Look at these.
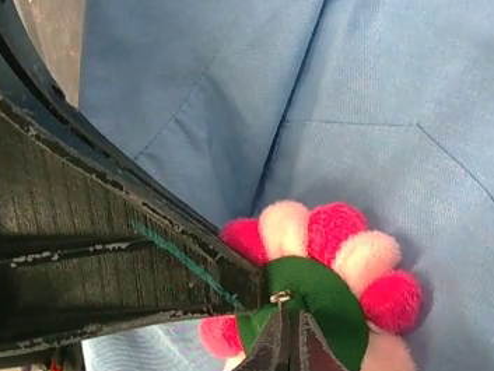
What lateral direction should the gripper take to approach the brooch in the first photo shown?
Right

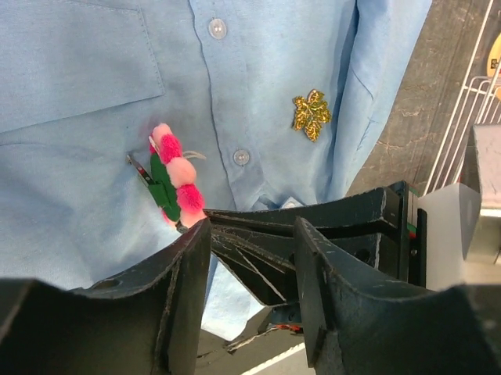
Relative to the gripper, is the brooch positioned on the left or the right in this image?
Left

